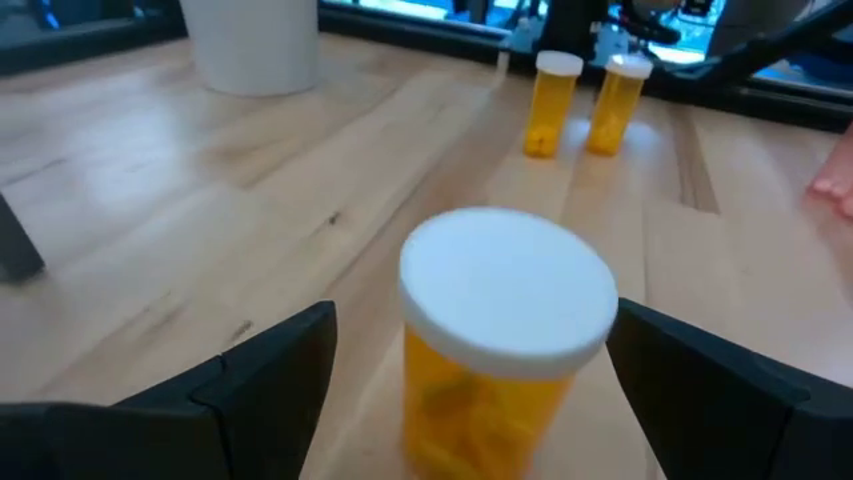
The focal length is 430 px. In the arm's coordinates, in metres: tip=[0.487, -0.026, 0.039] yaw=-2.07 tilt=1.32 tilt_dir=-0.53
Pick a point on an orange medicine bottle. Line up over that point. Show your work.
Orange medicine bottle: at (504, 350)
Where the gripper would land: (470, 319)
Error right in the picture ≈ 0.001 m
Error up in the picture ≈ -0.028 m
Picture right, in the arm's axes = (cos(yaw), sin(yaw)) = (cos(-2.07), sin(-2.07)) = (-0.479, -0.878)
Picture up, in the arm's axes = (-sin(yaw), cos(yaw)) = (0.878, -0.479)
Move = error right × picture right + error up × picture up = 0.001 × (-0.479, -0.878) + (-0.028) × (0.878, -0.479) = (-0.025, 0.013) m
Goal = tip + move = (0.487, -0.026) + (-0.025, 0.013) = (0.462, -0.013) m
Length of the move = √((-0.025)² + 0.013²) = 0.028 m
Lined up to begin with (within 0.02 m)? 0.028 ≥ 0.02, so no
